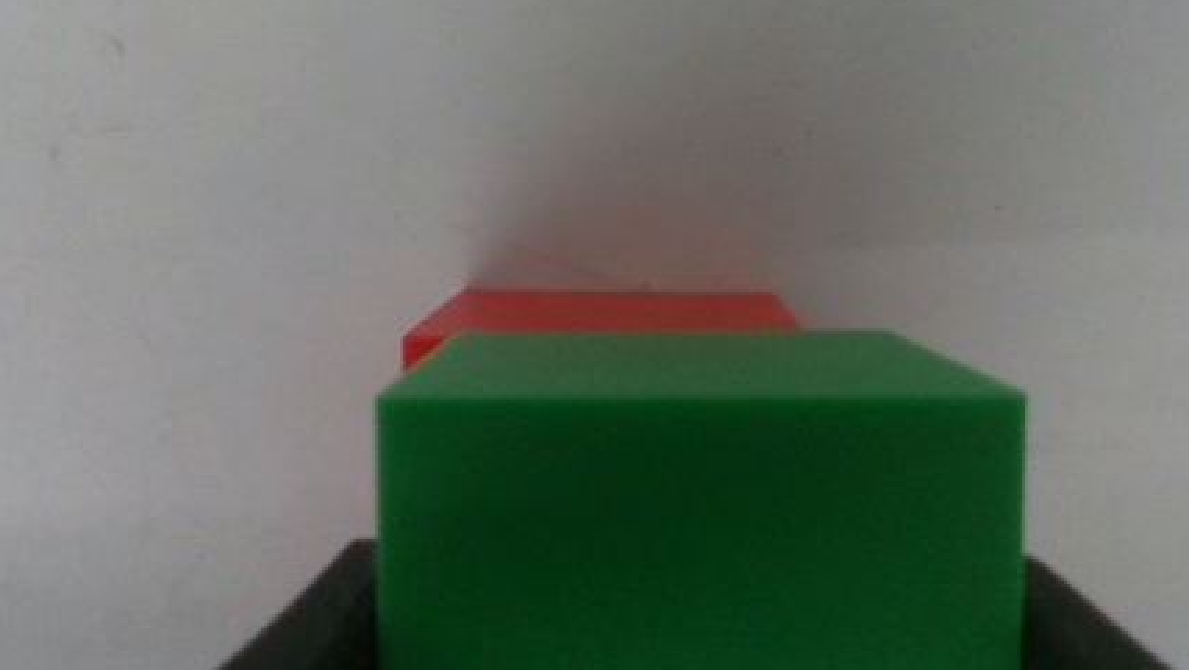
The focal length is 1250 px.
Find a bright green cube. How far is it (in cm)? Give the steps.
Location: (701, 551)
Opposite edges: (379, 568), (1020, 568)
Apparent size = 1020 - 379 = 641 px
Physical size ≈ 5.1 cm
Depth = focal length × physical size / apparent size = 1250 × 5.1 / 641 = 9.9 cm
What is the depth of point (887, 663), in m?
0.099
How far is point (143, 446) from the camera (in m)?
0.196
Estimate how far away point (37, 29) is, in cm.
19.1
